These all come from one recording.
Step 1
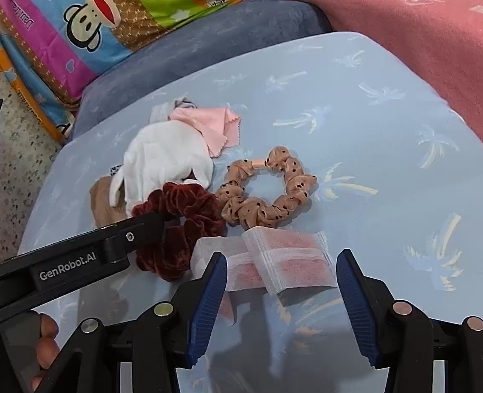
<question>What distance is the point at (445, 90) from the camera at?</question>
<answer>It's roughly 311 mm from the lens.</answer>
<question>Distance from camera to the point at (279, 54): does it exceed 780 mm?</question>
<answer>Nope</answer>
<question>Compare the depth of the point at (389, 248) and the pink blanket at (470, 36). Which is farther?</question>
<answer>I think the pink blanket at (470, 36).</answer>
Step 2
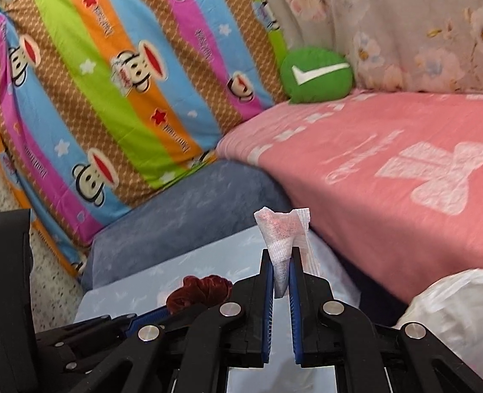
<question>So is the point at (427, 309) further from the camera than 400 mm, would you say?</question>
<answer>Nope</answer>
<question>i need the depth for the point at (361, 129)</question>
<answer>Roughly 731 mm from the viewpoint.</answer>
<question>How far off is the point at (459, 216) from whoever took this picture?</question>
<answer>The point at (459, 216) sits about 309 mm away.</answer>
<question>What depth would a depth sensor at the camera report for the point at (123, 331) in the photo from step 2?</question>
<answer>That's 155 mm.</answer>
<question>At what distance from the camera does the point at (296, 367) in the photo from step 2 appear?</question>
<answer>Its depth is about 288 mm.</answer>
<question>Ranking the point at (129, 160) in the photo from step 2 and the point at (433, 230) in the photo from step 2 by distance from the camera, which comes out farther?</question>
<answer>Looks like the point at (129, 160) in the photo from step 2.</answer>
